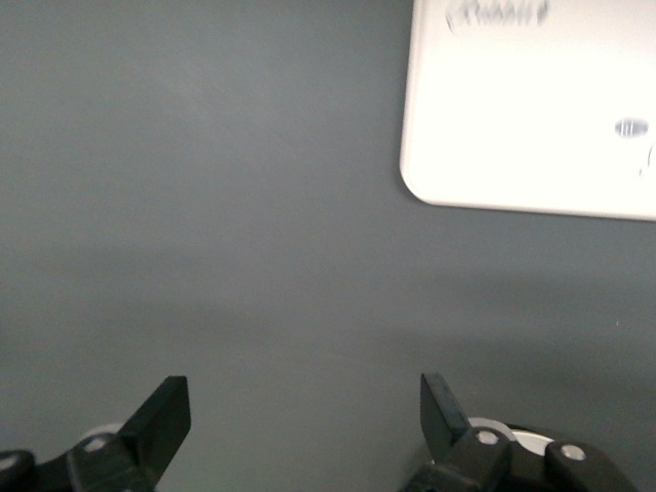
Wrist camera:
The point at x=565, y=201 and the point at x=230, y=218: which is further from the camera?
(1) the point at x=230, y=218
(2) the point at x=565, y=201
1

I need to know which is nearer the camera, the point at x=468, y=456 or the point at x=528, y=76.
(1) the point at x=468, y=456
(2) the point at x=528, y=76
1

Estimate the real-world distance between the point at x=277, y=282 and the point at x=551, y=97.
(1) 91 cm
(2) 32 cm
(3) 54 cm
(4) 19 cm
2

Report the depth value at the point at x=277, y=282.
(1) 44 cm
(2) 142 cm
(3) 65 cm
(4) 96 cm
1

